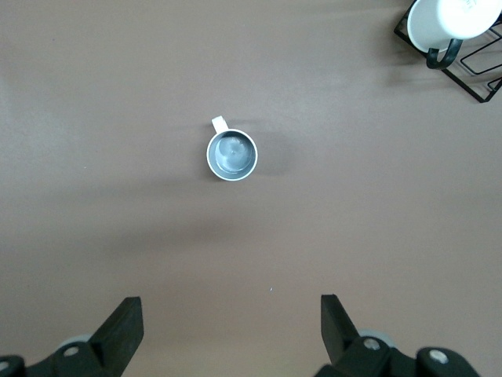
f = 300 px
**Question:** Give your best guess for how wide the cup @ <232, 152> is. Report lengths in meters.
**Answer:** About 0.088 m

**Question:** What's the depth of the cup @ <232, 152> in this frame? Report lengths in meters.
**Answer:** About 0.568 m

